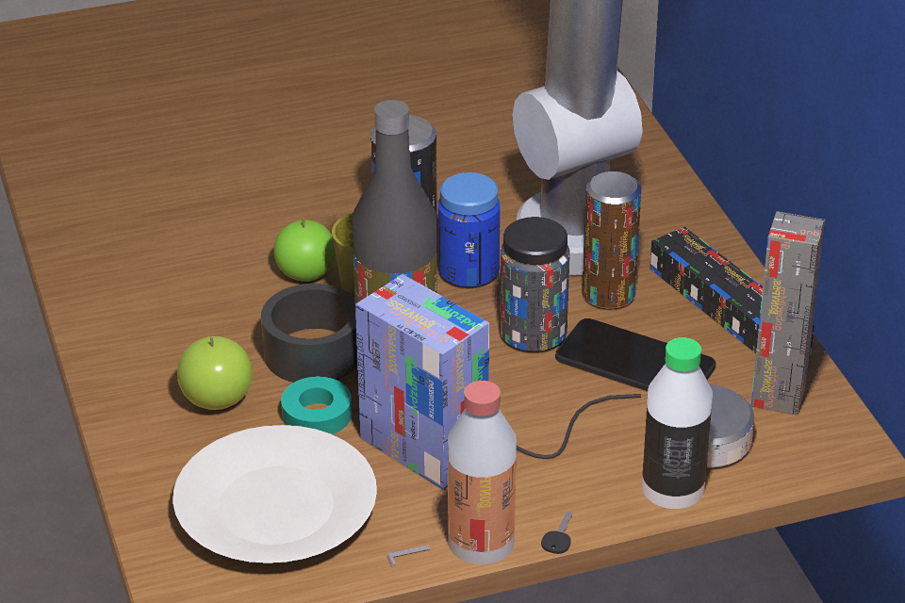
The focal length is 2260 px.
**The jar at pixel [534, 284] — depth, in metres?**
Depth: 2.12 m.

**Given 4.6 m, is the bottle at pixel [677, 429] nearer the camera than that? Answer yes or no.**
yes

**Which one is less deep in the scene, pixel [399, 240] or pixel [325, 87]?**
It looks like pixel [399, 240] is nearer.

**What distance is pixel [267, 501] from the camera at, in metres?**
About 2.00 m.

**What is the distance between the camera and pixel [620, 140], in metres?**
The camera is 2.21 m from pixel [620, 140].

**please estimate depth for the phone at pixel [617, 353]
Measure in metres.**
It's 2.16 m away.

